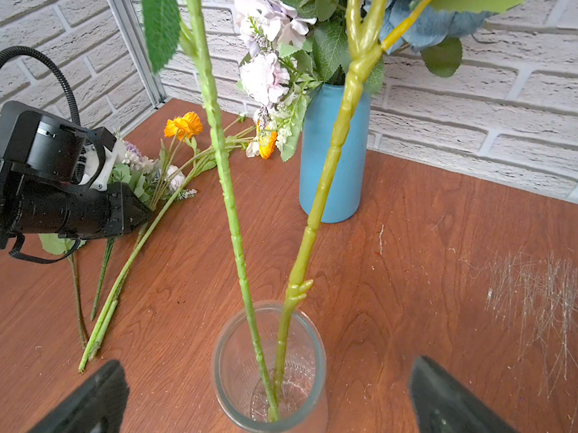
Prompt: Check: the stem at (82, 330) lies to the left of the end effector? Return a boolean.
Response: true

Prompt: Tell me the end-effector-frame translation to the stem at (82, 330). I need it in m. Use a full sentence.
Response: The TCP reaches the stem at (82, 330) after a tool-frame translation of 0.254 metres to the left, 0.236 metres down and 0.231 metres forward.

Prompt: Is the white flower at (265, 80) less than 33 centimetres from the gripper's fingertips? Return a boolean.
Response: true

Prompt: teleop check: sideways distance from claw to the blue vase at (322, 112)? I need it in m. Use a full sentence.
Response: Lining my fingers up with the blue vase at (322, 112) takes a sideways move of 0.067 metres to the right.

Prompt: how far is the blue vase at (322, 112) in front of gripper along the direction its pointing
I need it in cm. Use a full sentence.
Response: Depth-wise, along the approach, the blue vase at (322, 112) lies in front of the fingers by 27.7 centimetres.

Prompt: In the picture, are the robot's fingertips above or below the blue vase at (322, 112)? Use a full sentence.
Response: In the picture, the robot's fingertips are below the blue vase at (322, 112).

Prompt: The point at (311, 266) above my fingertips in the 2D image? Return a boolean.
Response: True.

